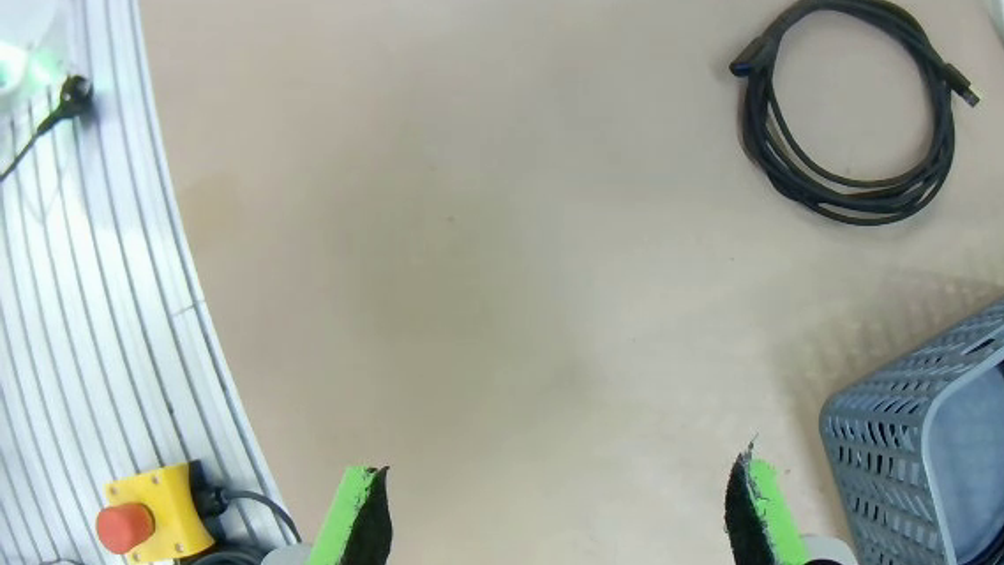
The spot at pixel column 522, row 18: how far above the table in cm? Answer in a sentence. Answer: It's 0.0 cm up.
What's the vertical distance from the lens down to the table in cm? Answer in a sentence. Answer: It's 35.2 cm up.
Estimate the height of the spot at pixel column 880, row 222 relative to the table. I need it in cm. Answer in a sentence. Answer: It's 1.7 cm up.
